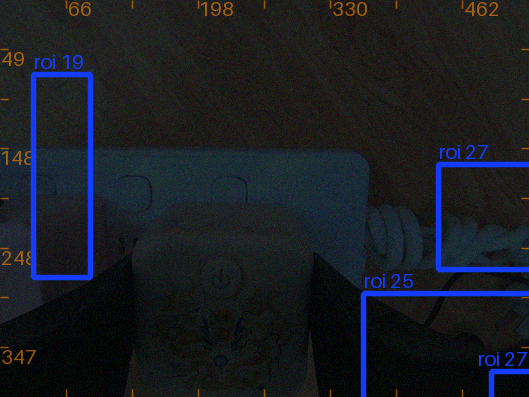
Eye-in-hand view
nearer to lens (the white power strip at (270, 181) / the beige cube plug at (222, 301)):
The beige cube plug
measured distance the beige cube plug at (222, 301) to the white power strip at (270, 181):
6.8cm
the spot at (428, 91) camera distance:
20.6cm
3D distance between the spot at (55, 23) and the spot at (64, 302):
15.3cm
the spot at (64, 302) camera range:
9.3cm
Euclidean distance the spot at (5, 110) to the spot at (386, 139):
18.8cm
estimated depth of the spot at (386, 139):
20.9cm
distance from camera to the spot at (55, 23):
19.0cm
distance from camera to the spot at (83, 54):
19.3cm
